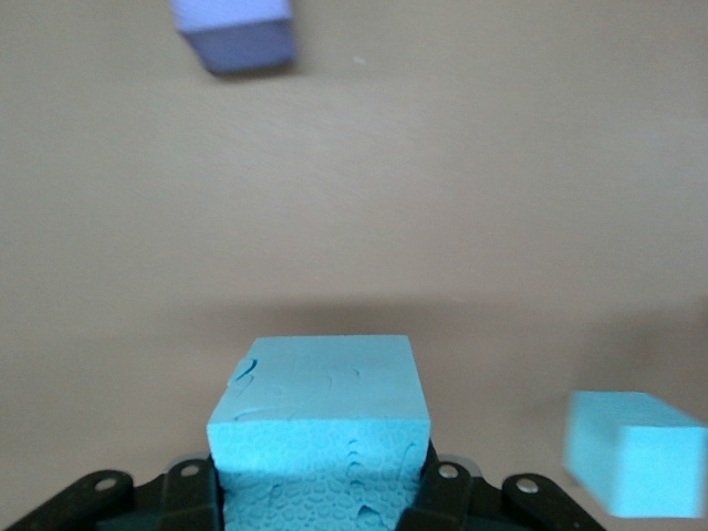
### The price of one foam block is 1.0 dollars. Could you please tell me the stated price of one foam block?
1.0 dollars

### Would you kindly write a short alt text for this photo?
A black gripper holding a light blue block, with two other blocks on a plain surface.

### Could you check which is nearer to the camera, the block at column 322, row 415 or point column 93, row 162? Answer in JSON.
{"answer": "block at column 322, row 415"}

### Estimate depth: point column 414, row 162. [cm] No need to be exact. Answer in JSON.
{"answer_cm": 30}

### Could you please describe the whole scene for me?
A black gripper at the bottom of the view holds a light blue foam-like block above a plain beige-grey surface. Another light blue block is at the lower right, and a darker blue-violet one is partly cut off at the top.

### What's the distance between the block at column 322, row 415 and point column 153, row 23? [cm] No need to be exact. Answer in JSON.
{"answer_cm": 28}

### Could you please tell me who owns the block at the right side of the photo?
Sorry, the photo can't tell me that.

